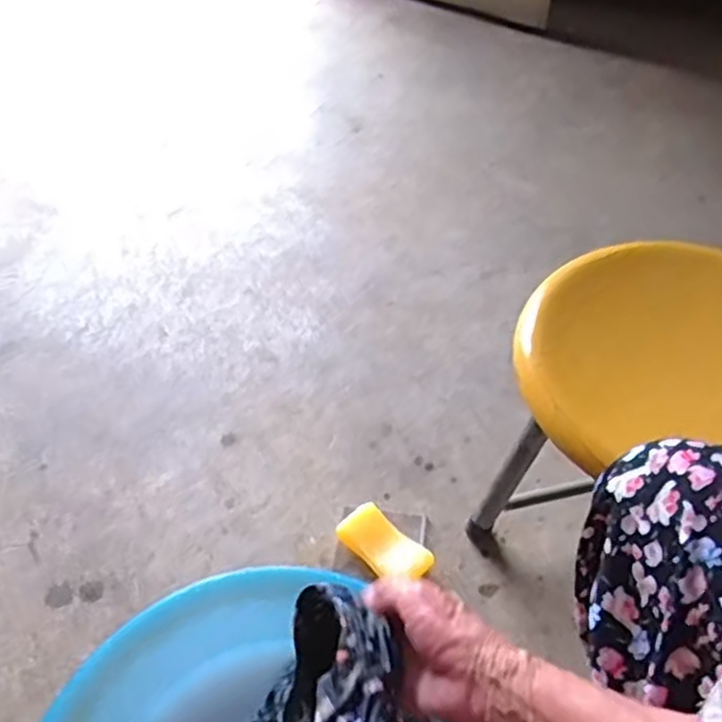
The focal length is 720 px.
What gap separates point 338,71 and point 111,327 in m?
0.882

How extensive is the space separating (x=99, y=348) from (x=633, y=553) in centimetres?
82.5

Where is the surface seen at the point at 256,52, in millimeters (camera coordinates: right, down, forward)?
(-250, -741, 1716)

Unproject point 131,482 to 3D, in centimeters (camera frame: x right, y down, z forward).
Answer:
(-28.7, 15.2, 89.6)

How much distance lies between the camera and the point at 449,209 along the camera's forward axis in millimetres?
1265

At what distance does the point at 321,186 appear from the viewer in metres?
1.304

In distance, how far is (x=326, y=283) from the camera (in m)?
1.125

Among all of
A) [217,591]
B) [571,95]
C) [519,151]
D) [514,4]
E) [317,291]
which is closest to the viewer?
[217,591]

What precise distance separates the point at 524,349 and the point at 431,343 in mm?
403

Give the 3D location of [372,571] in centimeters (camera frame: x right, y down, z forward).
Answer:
(1.3, 23.8, 80.8)

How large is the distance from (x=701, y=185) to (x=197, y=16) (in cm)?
129.7

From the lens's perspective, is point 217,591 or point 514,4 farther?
point 514,4

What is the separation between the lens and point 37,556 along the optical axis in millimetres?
836

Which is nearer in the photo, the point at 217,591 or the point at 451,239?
the point at 217,591

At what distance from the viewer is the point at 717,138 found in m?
1.384

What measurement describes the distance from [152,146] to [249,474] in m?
0.780

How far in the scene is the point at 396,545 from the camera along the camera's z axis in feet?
2.666

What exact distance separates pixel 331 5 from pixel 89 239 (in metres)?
1.056

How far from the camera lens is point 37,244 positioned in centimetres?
118.8

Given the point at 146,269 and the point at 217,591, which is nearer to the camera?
the point at 217,591

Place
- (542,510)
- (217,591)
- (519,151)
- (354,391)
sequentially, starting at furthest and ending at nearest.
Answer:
(519,151) → (354,391) → (542,510) → (217,591)

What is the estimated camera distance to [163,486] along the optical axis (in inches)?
35.12

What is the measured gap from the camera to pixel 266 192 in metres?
1.283
